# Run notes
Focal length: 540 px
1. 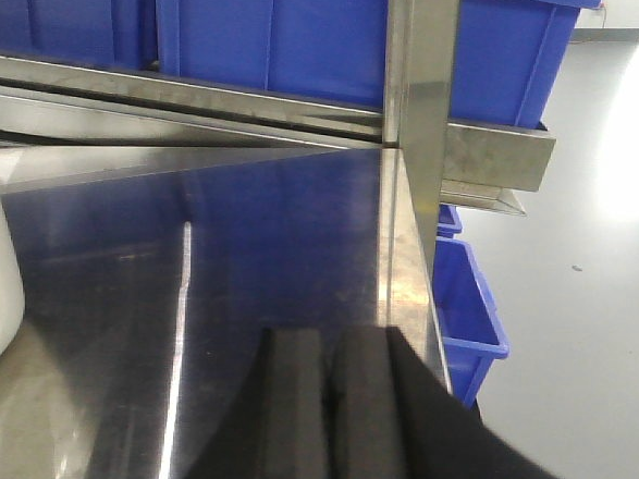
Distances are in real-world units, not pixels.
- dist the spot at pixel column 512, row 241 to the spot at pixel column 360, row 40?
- Looks like 179.7 cm.
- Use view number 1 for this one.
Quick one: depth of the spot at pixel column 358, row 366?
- The camera is 10.1 cm from the spot at pixel column 358, row 366.
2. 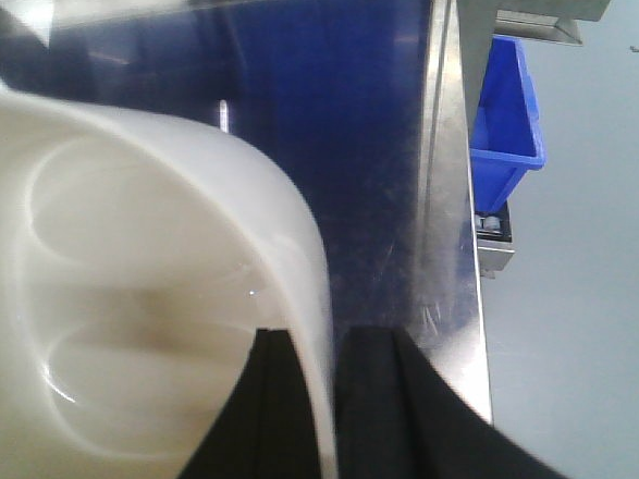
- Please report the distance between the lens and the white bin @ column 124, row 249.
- That's 17.4 cm.
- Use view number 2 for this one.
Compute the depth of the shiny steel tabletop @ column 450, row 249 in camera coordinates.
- Somewhere near 35.5 cm.
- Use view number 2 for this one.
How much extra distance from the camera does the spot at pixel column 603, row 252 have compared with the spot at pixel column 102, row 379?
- Just about 113.7 cm.
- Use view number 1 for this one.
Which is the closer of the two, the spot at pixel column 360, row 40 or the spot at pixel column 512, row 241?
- It looks like the spot at pixel column 360, row 40 is nearer.
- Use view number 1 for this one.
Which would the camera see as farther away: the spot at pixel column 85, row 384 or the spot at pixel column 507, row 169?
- It's the spot at pixel column 507, row 169.
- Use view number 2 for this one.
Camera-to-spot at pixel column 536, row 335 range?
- Approximately 118.7 cm.
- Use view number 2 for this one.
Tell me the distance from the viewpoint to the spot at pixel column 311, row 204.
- The camera is 38.0 cm from the spot at pixel column 311, row 204.
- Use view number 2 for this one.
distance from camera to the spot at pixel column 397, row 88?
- 44.3 cm, roughly.
